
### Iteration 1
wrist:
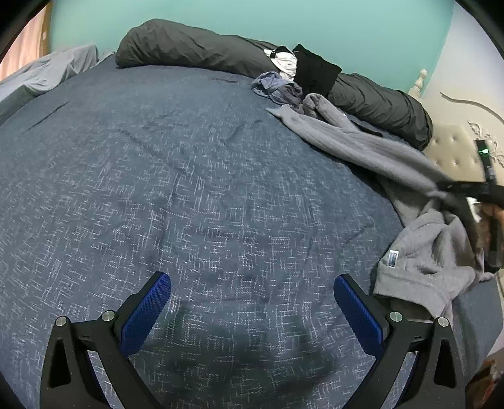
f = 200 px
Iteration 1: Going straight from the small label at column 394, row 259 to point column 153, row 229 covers 29.8 cm.

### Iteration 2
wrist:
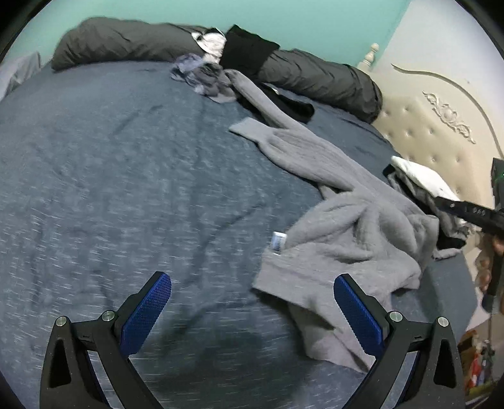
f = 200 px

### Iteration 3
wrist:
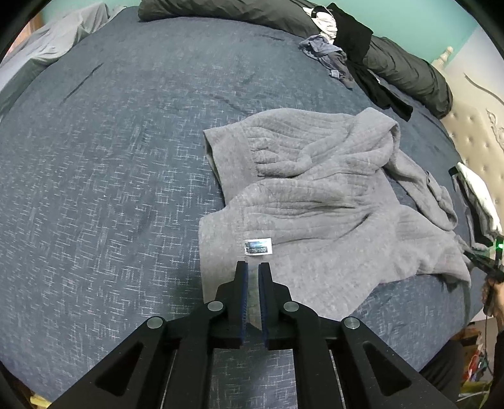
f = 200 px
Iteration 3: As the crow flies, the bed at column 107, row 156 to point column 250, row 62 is 37.0 cm.
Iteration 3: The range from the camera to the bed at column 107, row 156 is 20.0 cm.

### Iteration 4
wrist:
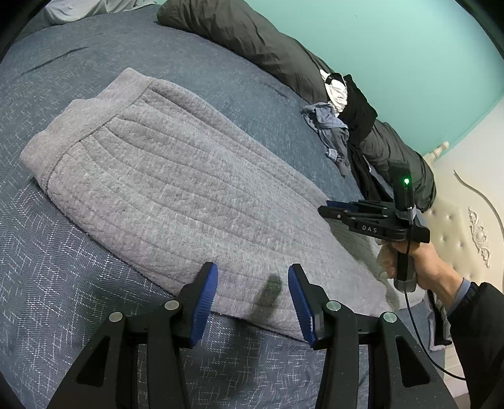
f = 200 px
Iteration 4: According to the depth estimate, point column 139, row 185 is 11.9 cm from the camera.

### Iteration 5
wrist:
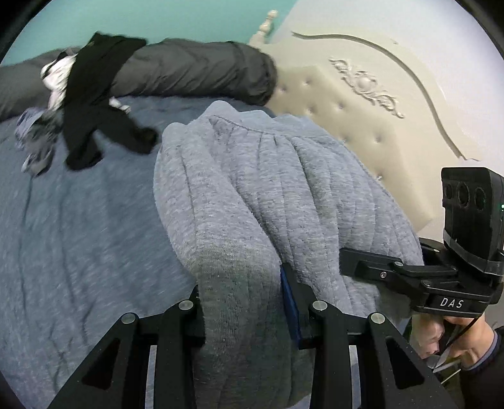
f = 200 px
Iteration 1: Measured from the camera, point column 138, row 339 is 6.0 cm away.
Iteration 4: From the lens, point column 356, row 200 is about 45.7 cm away.
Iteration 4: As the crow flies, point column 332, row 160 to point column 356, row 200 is 12.3 cm.
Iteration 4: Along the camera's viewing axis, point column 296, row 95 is 62.2 cm out.
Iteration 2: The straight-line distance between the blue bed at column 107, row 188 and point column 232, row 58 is 70.2 cm.
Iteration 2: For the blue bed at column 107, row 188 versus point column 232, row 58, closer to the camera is the blue bed at column 107, row 188.
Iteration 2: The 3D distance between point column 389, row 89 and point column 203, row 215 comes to 122.7 cm.
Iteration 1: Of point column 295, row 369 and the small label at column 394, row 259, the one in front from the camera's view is point column 295, row 369.
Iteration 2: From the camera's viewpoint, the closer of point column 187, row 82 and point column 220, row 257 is point column 220, row 257.
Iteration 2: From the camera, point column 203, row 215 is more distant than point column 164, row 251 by 4.3 cm.
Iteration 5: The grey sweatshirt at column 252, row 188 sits 11.9 cm from the camera.
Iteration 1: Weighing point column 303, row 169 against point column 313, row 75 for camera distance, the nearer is point column 303, row 169.
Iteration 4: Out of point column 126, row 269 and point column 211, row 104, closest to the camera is point column 126, row 269.
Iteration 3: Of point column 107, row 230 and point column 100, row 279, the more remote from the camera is point column 107, row 230.
